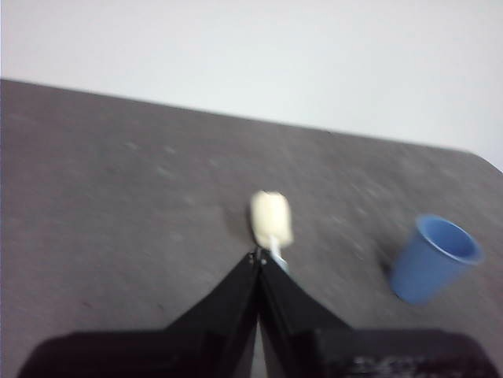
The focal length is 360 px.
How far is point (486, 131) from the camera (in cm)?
103.3
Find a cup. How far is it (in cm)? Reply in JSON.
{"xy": [434, 258], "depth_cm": 43.4}
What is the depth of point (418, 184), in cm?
81.3
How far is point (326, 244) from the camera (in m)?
0.55
